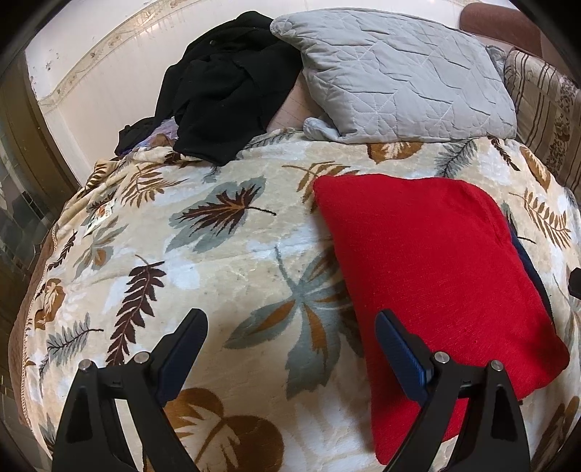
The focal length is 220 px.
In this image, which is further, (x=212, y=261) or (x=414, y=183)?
(x=212, y=261)

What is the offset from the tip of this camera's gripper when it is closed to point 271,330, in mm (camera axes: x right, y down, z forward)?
(-15, 35, 52)

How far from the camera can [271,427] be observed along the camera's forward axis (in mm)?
128

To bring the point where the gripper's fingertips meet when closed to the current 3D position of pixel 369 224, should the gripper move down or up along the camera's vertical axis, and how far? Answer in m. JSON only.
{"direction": "up", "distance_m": 0.054}

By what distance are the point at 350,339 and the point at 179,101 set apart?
1.940 feet

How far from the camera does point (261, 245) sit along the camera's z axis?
0.243 m

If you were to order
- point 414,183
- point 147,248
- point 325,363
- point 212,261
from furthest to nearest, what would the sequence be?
point 147,248, point 212,261, point 414,183, point 325,363

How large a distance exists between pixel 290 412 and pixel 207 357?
3.35 inches

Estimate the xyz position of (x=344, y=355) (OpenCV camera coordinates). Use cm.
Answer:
(4.4, 8.5, 16.1)

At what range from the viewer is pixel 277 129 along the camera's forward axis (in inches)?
17.76

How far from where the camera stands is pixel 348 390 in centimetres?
14.2

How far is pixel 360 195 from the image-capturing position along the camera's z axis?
0.188 m

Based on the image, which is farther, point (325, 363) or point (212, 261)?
point (212, 261)

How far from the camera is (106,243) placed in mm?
294

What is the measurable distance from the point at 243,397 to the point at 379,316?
0.124 m

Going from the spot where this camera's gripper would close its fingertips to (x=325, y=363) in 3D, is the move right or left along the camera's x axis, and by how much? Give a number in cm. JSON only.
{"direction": "right", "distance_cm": 2.9}

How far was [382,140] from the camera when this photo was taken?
319 millimetres

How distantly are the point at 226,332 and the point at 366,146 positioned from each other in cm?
34.0

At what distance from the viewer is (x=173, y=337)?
82 millimetres

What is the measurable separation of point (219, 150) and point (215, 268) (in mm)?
266

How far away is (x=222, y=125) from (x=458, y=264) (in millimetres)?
445

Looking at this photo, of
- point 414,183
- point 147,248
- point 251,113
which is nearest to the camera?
point 414,183

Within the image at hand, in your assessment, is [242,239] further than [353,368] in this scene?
Yes

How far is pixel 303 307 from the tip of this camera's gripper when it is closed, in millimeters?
66

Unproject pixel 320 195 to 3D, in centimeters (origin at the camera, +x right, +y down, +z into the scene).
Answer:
(3.1, -5.6, 22.1)

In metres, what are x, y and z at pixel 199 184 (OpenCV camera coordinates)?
(-0.155, -0.111, 0.350)

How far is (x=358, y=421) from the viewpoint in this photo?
0.123 m
